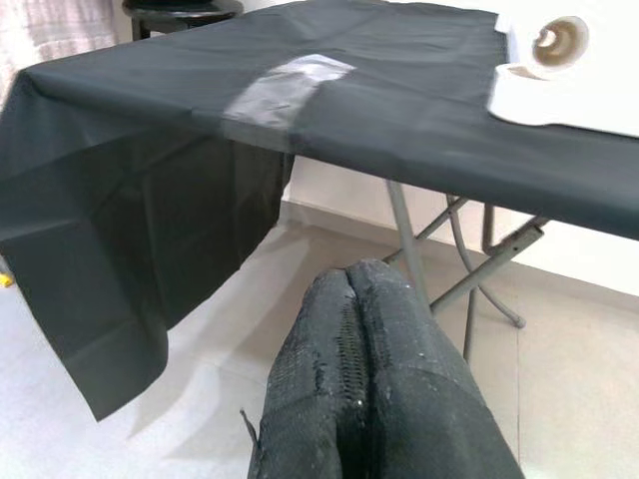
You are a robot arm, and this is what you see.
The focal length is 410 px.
sensor-to-point (70, 269) distance (inches) ... 19.7
point (528, 326) z-depth (inches) ... 43.5
point (620, 153) depth from viewpoint (inches) ... 12.7
point (181, 438) depth value (inches) ... 32.8
est. distance point (310, 118) to point (228, 445) (inches) ... 28.9
point (228, 445) vs point (310, 118) nearer ... point (310, 118)
point (84, 233) depth from viewpoint (inches) ... 19.2
